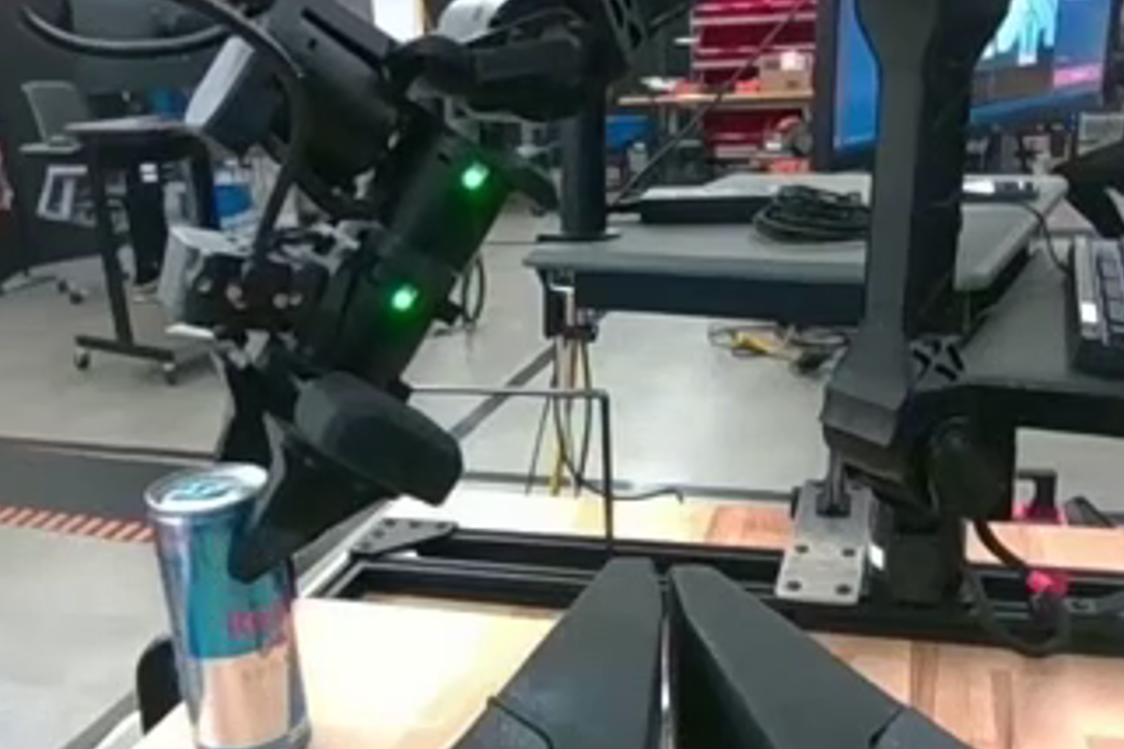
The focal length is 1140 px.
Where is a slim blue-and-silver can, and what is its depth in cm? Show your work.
Pixel: (229, 631)
Endpoints: (169, 632), (290, 611)
Size in pixels = √((290 − 169)² + (632 − 611)²) = 123 px
True size ≈ 5.2 cm
Distance = focal length × true size ÷ size in pixels = 1140 × 5.2 ÷ 123 = 48.2 cm
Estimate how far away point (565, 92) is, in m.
0.476
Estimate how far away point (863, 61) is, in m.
0.950
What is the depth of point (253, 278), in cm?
44.2
